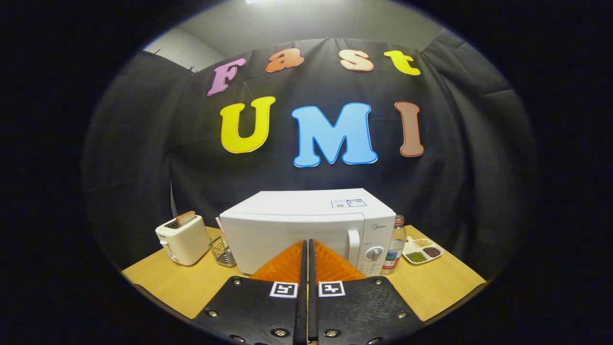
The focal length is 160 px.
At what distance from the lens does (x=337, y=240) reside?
0.933ft

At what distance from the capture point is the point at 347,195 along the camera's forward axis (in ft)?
1.476

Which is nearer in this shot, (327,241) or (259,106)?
(327,241)

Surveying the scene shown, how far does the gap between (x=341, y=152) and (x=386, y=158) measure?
0.623 ft

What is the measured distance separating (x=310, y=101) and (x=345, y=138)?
24.7 centimetres

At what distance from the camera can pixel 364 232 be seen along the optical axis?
0.277m

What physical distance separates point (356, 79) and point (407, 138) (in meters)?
0.390

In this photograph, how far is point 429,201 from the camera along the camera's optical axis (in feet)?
1.902

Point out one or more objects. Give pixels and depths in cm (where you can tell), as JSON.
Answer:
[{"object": "table", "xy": [167, 282]}, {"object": "microwave", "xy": [306, 230], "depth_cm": 28.4}, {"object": "bottle", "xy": [396, 245], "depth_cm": 30.3}, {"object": "control dial", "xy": [374, 252], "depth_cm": 28.3}, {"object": "toaster", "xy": [183, 238]}, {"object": "vertical door handle", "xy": [353, 247], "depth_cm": 27.3}]

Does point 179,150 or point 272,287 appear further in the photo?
point 179,150

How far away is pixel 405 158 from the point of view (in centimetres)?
57.9

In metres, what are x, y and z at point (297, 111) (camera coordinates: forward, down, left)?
(0.622, -0.332, 0.060)

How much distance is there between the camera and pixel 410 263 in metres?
0.340

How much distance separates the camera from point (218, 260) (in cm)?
38.0

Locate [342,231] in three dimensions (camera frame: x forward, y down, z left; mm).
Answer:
(281, 116, -61)

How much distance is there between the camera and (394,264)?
309 mm

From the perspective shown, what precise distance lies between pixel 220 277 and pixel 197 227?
235mm

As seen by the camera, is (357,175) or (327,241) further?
(357,175)
